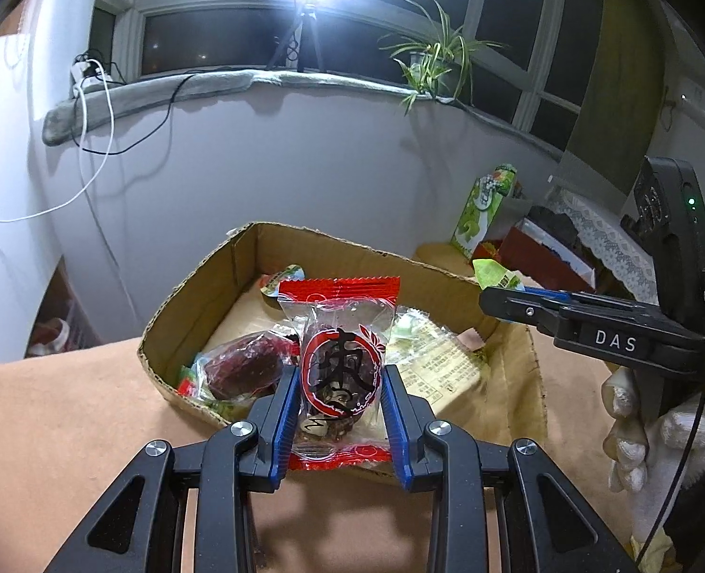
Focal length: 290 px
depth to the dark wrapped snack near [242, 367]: 0.152 m
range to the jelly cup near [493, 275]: 0.184 m
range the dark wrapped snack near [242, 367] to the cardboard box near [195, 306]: 0.074 m
